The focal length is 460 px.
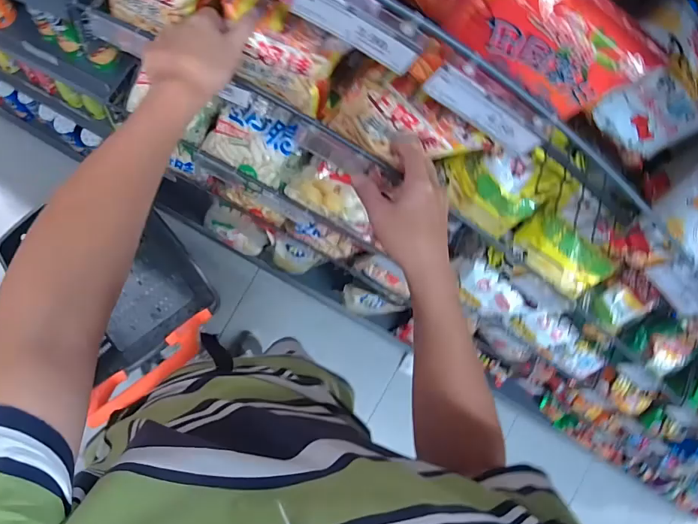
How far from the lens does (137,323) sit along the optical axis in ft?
4.52

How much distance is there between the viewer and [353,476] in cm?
29.1

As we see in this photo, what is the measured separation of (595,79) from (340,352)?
164.7 centimetres

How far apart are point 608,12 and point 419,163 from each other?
0.888 feet

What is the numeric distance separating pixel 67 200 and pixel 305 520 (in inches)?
10.52

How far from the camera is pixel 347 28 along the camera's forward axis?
1.064 ft

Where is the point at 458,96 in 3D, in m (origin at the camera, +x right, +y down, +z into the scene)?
(0.092, -0.130, 0.347)

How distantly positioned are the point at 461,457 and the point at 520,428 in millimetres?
1584

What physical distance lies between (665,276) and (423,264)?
0.896 feet

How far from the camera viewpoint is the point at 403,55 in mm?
329

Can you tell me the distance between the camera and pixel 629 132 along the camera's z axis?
410 millimetres

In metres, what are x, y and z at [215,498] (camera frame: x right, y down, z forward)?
(-0.077, 0.148, 0.253)

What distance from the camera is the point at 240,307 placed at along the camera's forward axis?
4.946 feet

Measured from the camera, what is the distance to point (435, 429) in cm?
45.3

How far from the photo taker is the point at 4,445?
0.569 feet

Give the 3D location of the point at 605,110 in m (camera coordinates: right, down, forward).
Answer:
(0.272, -0.150, 0.405)

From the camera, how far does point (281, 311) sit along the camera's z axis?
157.0 cm
